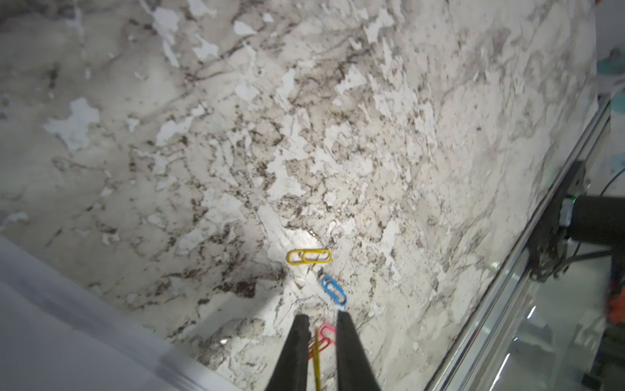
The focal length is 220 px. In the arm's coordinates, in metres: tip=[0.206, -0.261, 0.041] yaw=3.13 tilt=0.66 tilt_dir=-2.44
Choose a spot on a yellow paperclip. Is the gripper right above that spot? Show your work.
Yellow paperclip: at (320, 255)
Spot straight below the gripper: (290, 296)
Error right in the image ≈ 0.019 m
Error up in the image ≈ 0.018 m
Image right, in the arm's axes = (cos(yaw), sin(yaw)) = (cos(3.13), sin(3.13)) = (-1.000, 0.012)
Image up, in the arm's axes = (-sin(yaw), cos(yaw)) = (-0.012, -1.000)
Move = error right * image right + error up * image up = 0.019 * (-1.000, 0.012) + 0.018 * (-0.012, -1.000) = (-0.019, -0.018) m
Target = tip + move = (0.206, -0.261) + (-0.019, -0.018) = (0.187, -0.279) m
Distance to move = sqrt((-0.019)^2 + (-0.018)^2) = 0.026 m
Lined up (within 0.02 m)? 0.026 >= 0.02, so no
